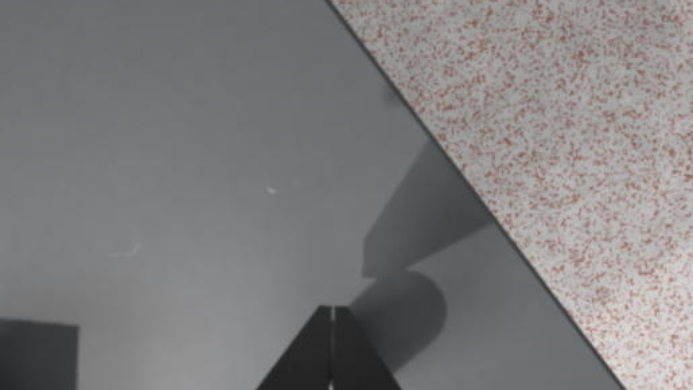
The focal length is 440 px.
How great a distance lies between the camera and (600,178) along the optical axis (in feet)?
2.961

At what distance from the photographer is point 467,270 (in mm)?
148

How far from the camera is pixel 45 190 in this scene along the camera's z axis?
14.3 cm

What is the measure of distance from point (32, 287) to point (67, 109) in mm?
61

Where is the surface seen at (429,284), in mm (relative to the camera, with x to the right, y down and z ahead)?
(28, 30, 149)

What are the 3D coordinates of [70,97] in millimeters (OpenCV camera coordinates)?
(-89, -31, 141)

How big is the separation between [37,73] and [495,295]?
166mm

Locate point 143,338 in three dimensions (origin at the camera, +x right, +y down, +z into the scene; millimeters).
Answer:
(-69, 49, 148)

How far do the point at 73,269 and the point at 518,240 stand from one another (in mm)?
884

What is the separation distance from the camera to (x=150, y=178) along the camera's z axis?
0.472 feet

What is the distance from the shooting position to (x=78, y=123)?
0.142 metres

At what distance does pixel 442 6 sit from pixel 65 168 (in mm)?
852

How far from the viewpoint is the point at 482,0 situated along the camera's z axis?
86.8 cm

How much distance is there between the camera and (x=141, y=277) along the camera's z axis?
5.77 inches

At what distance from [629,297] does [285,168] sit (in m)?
1.008

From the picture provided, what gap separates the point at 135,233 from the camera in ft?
0.477

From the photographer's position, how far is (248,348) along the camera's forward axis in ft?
0.490
